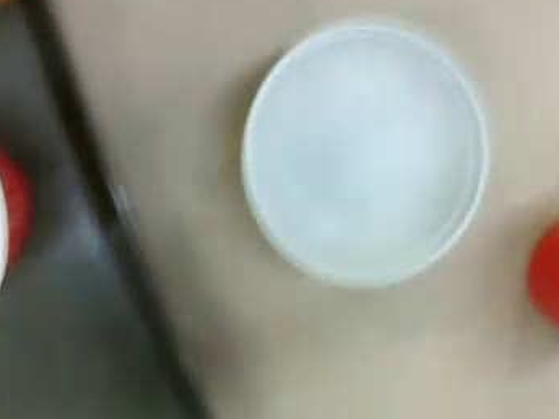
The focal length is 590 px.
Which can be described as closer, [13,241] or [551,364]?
[13,241]

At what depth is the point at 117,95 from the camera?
27.5cm

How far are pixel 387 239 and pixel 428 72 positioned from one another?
88mm

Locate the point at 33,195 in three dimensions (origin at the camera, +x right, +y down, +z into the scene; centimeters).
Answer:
(-11.9, -0.8, 26.9)

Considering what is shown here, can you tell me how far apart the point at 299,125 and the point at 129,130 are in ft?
0.271

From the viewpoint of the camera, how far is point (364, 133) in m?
0.291

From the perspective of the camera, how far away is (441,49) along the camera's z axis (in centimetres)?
30.2

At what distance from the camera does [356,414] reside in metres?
0.323

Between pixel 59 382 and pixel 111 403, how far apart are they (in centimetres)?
3.0

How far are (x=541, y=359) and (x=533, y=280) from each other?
0.064 metres

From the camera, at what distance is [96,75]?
0.271 metres

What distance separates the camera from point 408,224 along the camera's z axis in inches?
11.69

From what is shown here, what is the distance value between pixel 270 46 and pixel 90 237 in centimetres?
13.1

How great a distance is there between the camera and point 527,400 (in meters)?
0.351

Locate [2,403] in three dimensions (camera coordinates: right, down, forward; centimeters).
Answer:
(-14.3, 10.0, 27.0)

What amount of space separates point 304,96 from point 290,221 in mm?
61

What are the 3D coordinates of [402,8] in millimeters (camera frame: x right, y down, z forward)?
(66, -107, 300)

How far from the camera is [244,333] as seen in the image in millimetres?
300

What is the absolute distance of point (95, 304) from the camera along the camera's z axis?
0.281 m
